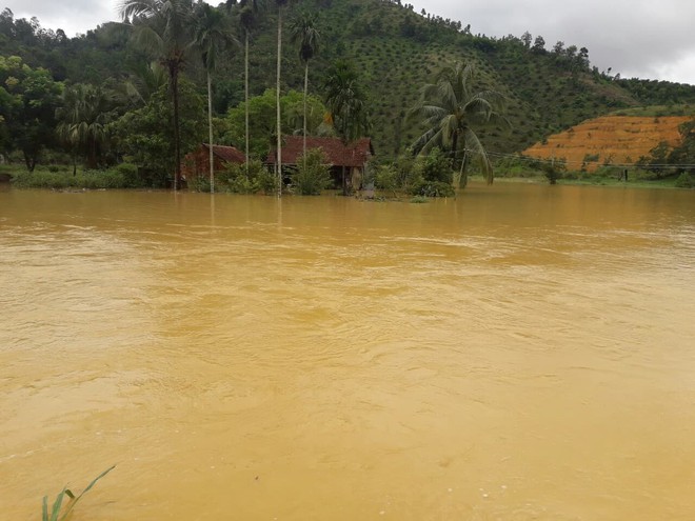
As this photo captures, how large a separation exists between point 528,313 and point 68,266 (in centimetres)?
751

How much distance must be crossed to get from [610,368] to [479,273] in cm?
444

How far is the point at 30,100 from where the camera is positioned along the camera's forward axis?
37.2 m

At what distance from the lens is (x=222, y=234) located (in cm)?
1379

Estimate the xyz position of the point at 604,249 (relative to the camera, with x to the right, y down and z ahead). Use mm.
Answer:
(6001, -245, 12469)

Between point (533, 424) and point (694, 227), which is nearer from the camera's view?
point (533, 424)

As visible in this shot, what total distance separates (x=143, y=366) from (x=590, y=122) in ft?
233

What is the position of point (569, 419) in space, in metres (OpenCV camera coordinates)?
(1.68, 1.21, 4.05)

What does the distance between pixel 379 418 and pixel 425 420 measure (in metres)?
0.35

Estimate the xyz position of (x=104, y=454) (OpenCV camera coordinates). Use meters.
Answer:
(-1.56, 1.25, 3.45)

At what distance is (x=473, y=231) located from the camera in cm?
1574

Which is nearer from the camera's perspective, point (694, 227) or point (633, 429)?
point (633, 429)

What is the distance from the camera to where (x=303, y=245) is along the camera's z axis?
12.1m

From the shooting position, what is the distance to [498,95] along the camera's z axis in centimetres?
3228

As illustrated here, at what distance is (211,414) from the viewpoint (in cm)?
401

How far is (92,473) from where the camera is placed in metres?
3.23

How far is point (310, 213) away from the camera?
2002 centimetres

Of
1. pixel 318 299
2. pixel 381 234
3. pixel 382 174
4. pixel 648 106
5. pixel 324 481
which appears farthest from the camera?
pixel 648 106

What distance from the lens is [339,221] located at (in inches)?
684

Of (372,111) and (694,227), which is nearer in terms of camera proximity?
(694,227)

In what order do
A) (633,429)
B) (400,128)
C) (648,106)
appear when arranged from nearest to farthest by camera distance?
(633,429), (400,128), (648,106)

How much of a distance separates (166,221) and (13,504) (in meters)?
14.4

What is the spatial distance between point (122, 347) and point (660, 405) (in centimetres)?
491
